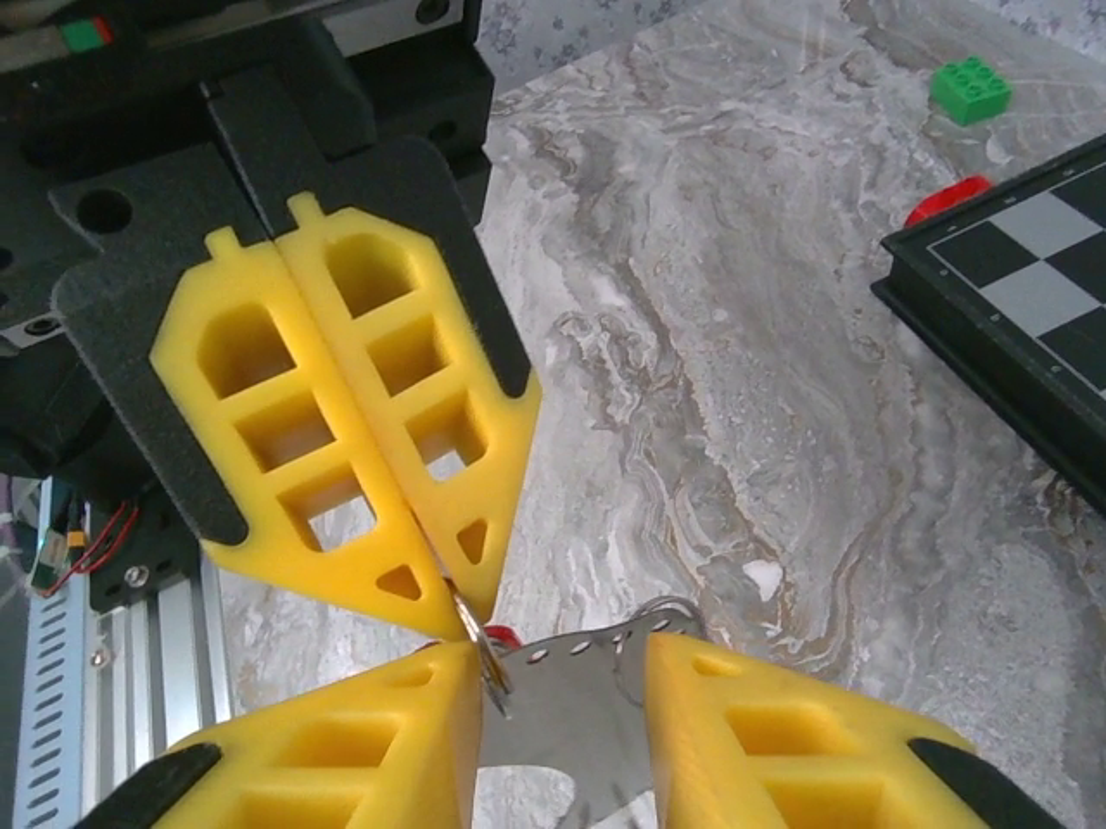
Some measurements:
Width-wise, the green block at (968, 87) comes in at 51 mm.
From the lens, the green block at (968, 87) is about 482 mm away.
